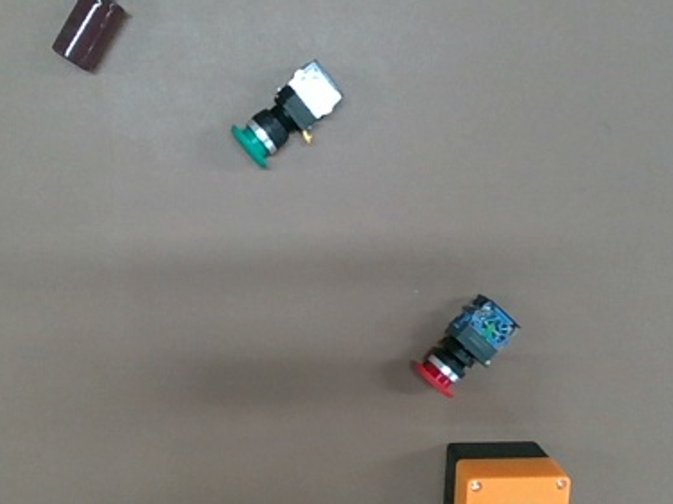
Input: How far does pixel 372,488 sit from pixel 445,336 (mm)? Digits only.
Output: 144
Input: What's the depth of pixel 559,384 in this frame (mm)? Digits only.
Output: 575
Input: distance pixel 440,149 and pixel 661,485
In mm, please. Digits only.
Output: 341
